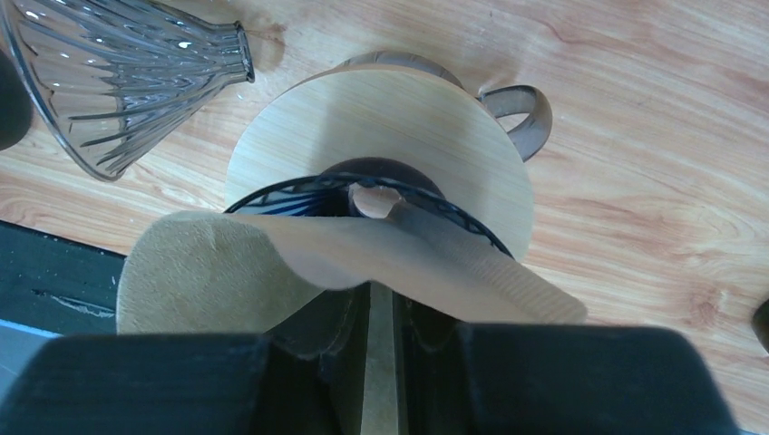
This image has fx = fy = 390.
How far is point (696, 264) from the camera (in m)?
0.272
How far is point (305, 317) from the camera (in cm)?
8.4
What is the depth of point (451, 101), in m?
0.125
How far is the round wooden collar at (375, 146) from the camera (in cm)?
13.5
